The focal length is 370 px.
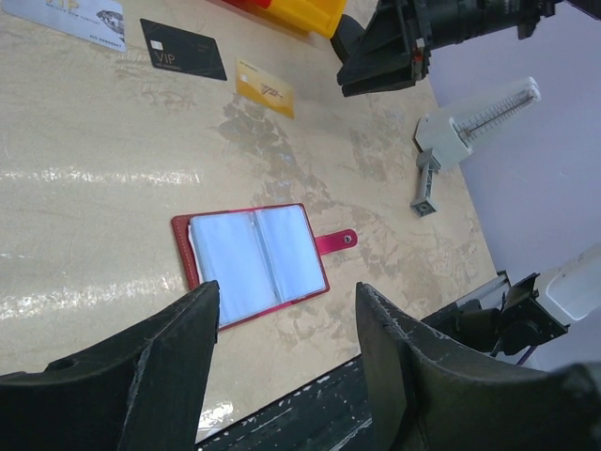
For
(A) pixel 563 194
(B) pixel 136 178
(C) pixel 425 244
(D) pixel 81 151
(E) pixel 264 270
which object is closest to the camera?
(D) pixel 81 151

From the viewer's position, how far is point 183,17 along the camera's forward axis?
0.384 metres

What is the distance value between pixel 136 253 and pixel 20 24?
0.191 m

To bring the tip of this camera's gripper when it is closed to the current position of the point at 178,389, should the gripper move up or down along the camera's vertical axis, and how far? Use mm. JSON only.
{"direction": "down", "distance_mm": 19}

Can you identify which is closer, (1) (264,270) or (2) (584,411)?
(2) (584,411)

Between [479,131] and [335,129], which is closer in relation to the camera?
[335,129]

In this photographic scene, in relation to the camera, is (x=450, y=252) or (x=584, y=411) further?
(x=450, y=252)

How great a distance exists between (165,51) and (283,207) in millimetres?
192

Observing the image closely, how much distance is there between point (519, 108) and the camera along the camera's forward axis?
24.02 inches

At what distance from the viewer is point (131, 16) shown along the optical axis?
1.118ft

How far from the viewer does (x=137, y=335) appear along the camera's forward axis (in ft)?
0.290

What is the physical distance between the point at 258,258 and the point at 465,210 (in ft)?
1.846

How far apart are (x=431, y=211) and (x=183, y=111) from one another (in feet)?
1.361

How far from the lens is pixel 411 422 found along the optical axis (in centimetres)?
7.4

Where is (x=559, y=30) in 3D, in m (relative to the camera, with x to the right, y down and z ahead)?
(0.472, -0.370, 0.676)

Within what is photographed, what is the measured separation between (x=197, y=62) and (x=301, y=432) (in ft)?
1.242

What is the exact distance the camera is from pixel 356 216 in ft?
1.603

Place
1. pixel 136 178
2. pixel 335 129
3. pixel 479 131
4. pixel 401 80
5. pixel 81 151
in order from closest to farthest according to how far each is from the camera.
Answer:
pixel 81 151
pixel 136 178
pixel 401 80
pixel 335 129
pixel 479 131

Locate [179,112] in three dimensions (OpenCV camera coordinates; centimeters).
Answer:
(-12.0, -11.1, 34.7)

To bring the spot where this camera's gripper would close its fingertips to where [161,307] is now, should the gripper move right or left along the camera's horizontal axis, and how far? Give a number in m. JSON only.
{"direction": "left", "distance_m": 0.103}

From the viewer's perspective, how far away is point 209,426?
28.1 cm

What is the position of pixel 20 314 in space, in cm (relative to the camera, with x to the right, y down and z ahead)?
(-17.6, 5.3, 22.2)

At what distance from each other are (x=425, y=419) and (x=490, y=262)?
2.613ft

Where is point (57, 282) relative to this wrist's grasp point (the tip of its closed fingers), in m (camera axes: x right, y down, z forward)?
(-0.157, 0.011, 0.092)

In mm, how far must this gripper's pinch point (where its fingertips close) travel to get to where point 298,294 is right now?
222

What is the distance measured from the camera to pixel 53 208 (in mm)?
251

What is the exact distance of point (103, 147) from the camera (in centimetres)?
28.7
